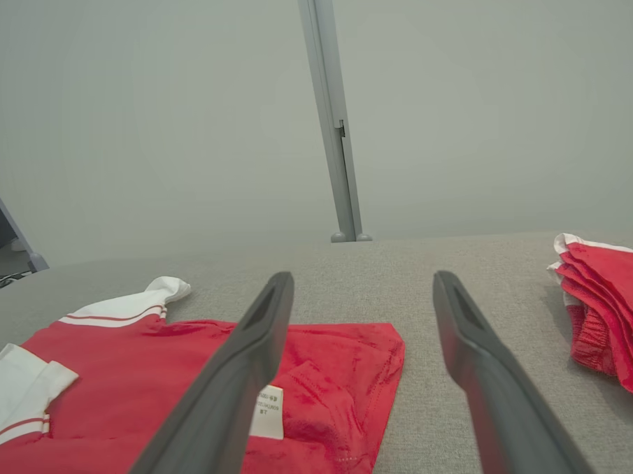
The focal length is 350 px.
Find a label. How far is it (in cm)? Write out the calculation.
Position in the image: (268, 405)
Edges: (266, 436), (274, 386)
Size in the image = √((274 - 266)² + (436 - 386)²) = 51 px
Physical size ≈ 3.1 cm
Depth = focal length × physical size / size in the image = 350 × 3.1 / 51 = 21.3 cm
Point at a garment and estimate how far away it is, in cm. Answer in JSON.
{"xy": [135, 357], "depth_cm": 31.4}
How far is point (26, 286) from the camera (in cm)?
53.9
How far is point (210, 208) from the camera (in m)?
0.87
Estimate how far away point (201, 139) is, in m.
0.78
